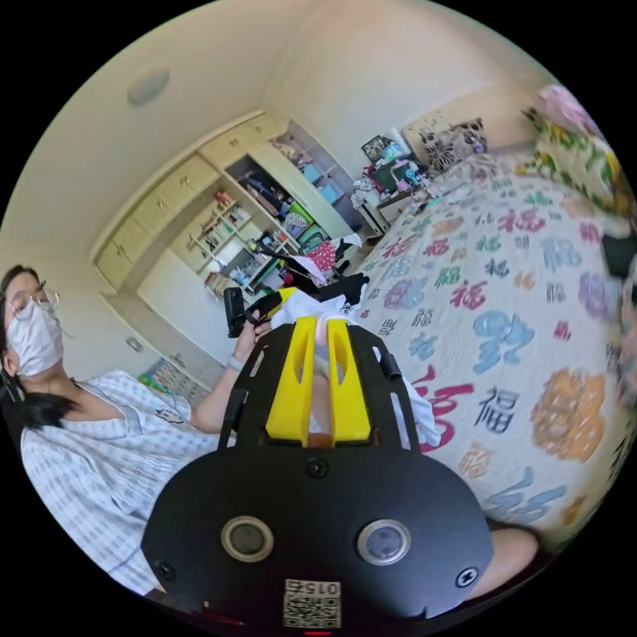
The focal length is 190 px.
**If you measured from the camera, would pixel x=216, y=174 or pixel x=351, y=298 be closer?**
pixel x=351, y=298

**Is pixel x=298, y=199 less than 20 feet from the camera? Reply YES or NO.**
YES.

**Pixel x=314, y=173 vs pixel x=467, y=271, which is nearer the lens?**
pixel x=467, y=271

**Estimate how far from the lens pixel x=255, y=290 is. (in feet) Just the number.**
7.6

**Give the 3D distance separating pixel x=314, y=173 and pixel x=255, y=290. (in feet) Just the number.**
6.2

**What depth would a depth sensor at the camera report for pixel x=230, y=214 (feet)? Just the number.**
7.4

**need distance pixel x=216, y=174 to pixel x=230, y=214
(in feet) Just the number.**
2.0

